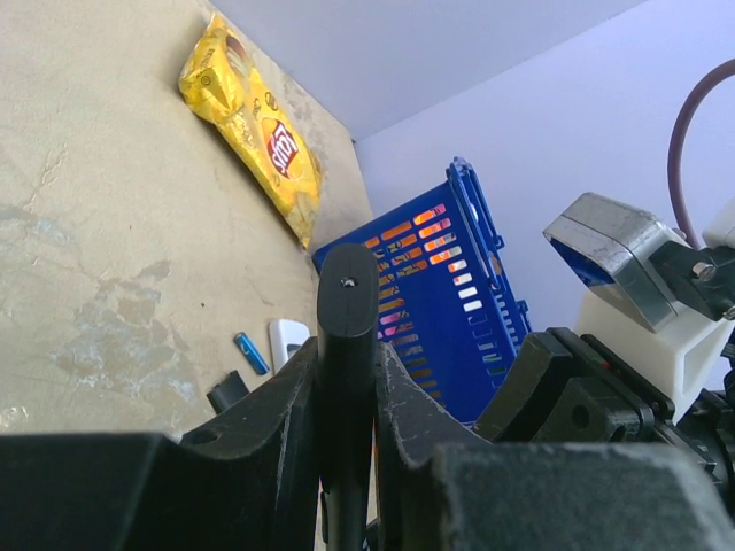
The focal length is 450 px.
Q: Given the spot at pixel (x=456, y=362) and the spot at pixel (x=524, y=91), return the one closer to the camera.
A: The spot at pixel (x=456, y=362)
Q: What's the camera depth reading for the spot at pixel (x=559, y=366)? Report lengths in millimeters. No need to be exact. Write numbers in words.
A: One hundred seventy-three millimetres
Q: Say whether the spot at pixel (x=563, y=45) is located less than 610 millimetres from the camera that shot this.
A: No
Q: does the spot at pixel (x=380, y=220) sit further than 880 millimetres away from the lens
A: No
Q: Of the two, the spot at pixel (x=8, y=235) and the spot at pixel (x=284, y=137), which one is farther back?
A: The spot at pixel (x=284, y=137)
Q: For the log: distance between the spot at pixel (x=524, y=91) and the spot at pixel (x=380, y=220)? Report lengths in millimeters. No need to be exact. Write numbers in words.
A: Five hundred five millimetres
